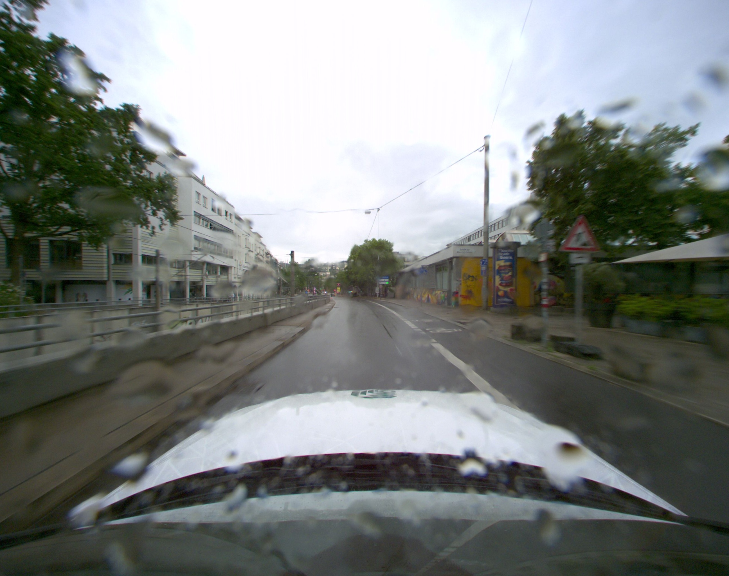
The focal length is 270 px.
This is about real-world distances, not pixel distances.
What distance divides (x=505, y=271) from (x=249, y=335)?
13.9 m

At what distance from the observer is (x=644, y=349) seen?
6.33m

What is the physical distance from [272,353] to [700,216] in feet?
73.0

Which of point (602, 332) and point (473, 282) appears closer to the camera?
point (602, 332)

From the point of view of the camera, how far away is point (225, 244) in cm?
4869

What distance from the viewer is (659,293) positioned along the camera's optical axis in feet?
65.8

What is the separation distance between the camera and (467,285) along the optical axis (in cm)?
2020

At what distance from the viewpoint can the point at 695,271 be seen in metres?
20.2

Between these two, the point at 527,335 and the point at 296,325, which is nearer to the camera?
the point at 527,335

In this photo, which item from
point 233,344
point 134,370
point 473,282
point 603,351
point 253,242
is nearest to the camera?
point 134,370

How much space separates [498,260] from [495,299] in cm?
226

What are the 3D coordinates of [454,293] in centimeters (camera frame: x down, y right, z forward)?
(52, 633, 2045)

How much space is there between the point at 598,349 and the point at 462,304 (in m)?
14.0

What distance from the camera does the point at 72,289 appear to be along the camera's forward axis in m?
29.4

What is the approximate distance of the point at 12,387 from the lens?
2.97 meters

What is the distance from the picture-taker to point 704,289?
66.7 feet

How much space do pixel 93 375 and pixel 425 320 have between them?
37.5 ft

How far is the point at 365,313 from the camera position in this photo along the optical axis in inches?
708

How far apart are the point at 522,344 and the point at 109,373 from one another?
8.32 m

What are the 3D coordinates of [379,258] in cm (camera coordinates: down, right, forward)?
(-611, 216, 5965)

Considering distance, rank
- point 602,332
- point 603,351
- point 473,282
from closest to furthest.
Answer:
point 603,351 < point 602,332 < point 473,282

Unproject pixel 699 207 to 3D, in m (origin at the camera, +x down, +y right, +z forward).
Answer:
(-3.70, 15.77, 13.02)

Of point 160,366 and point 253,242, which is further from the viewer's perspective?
point 253,242
